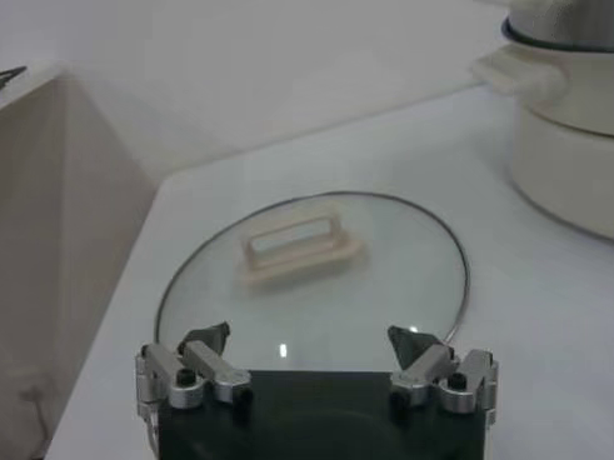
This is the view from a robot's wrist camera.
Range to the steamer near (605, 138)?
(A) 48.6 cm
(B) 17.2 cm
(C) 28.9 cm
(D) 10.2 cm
C
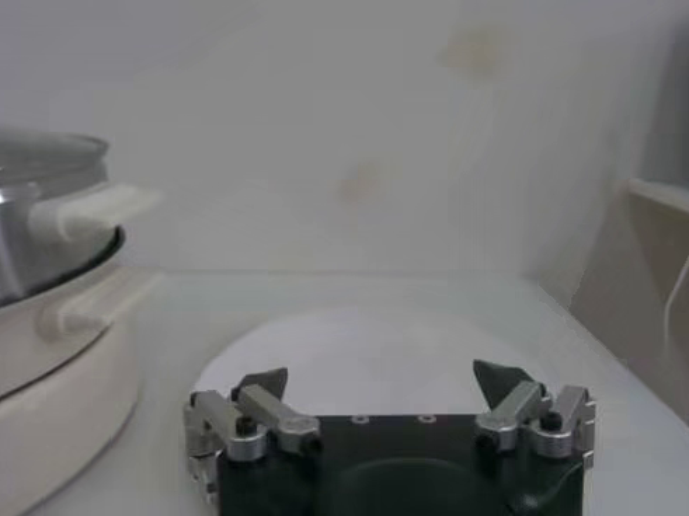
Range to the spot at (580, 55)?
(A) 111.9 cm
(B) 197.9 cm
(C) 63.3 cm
C
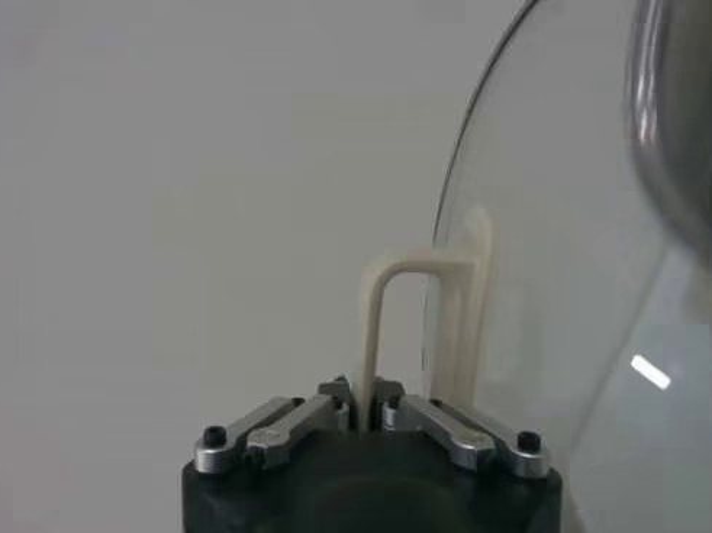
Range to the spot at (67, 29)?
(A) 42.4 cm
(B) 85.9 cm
A
